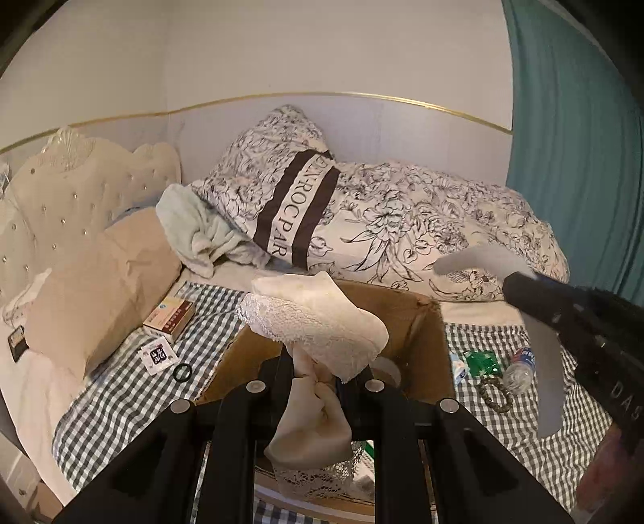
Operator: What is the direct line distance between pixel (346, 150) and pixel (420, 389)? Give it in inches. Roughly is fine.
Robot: 45 inches.
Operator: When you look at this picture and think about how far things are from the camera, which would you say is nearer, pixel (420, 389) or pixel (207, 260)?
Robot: Pixel (420, 389).
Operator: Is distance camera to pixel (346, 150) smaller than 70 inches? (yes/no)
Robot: Yes.
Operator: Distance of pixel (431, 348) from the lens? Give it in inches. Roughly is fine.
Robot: 11 inches.
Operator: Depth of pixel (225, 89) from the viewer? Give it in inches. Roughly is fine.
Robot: 42 inches.
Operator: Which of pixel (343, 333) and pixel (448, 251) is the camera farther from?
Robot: Pixel (448, 251).
